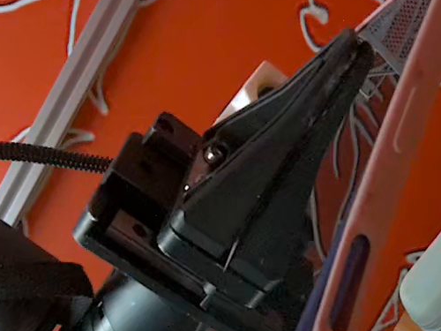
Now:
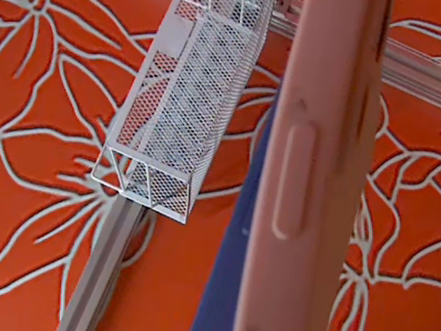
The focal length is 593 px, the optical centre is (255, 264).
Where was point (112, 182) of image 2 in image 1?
out of view
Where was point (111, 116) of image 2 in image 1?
out of view
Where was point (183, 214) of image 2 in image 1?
out of view
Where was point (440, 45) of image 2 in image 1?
out of view
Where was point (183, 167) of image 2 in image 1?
out of view
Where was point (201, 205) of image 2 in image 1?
out of view
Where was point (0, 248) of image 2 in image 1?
out of view
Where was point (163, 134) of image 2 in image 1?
out of view
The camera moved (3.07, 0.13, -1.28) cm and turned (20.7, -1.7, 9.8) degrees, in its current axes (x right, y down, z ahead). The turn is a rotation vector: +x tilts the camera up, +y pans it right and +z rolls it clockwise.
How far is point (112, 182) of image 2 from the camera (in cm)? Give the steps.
In image 1: out of view, so can't triangulate
Depth by eye ≈ 71.3 cm
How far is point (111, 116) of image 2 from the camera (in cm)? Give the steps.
In image 1: out of view, so can't triangulate
Depth by eye ≈ 73.1 cm
